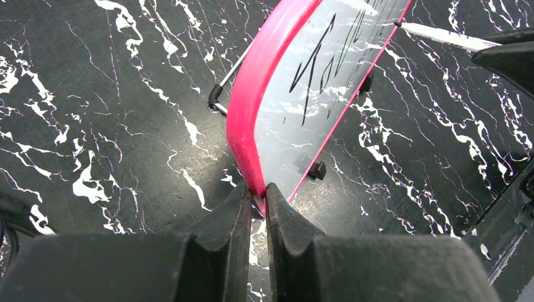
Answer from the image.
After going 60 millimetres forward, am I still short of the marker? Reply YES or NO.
YES
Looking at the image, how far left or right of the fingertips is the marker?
Right 165 millimetres
